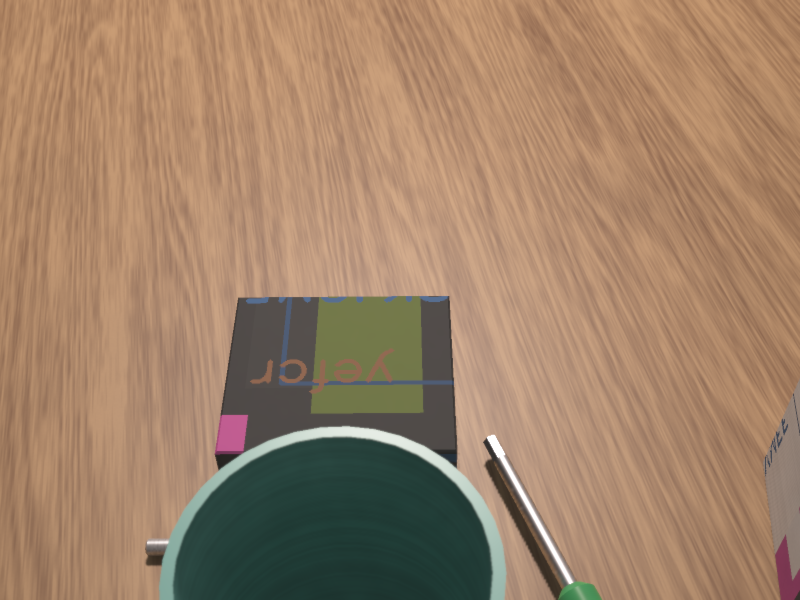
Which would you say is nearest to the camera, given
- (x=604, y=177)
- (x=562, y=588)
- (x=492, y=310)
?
(x=562, y=588)

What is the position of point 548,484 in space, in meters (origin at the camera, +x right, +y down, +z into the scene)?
(0.054, 0.067, 0.368)

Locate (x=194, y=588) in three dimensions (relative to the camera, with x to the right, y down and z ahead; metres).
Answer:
(-0.050, 0.070, 0.245)

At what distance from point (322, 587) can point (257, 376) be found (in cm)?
9.2

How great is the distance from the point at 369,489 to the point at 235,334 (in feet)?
0.44

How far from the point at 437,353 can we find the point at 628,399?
3.16 inches

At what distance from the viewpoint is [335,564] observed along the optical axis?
297 mm

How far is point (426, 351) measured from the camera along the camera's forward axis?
14.84 inches

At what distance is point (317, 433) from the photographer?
252mm

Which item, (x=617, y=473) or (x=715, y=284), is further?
(x=715, y=284)

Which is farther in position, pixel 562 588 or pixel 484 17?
pixel 484 17

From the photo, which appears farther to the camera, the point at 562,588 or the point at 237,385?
the point at 237,385

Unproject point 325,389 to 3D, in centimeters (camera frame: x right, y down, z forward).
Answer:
(-2.7, 3.2, 36.5)

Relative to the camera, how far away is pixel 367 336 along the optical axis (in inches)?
15.06

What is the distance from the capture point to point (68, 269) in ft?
1.47

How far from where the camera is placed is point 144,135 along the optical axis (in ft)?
1.69

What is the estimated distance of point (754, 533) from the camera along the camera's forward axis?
0.35 meters

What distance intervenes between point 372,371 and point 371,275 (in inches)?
3.23

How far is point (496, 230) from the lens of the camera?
1.520 feet

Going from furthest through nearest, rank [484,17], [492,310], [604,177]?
[484,17]
[604,177]
[492,310]

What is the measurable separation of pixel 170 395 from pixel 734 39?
38.0cm

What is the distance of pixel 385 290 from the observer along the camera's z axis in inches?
17.21

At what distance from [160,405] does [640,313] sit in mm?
202
